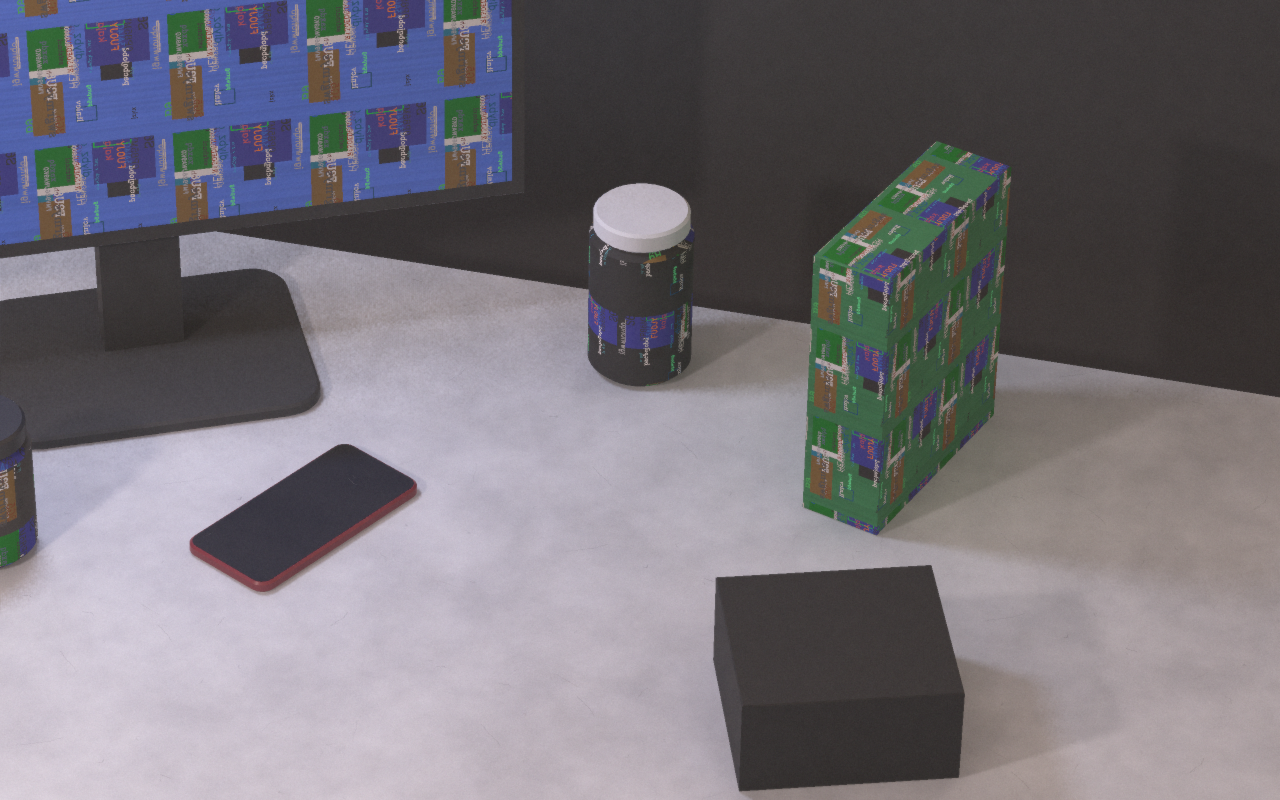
Q1. what is distance of pixel x=528, y=586 to the camera
a) 3.17 metres b) 6.83 metres
A1. a)

Q2. Please report the distance between the lens and the jar at x=640, y=285.
a) 3.29 metres b) 5.62 metres
A2. a)

Q3. What's the distance from my viewpoint to the box at x=905, y=336?
a) 3.15 metres b) 4.98 metres
A3. a)

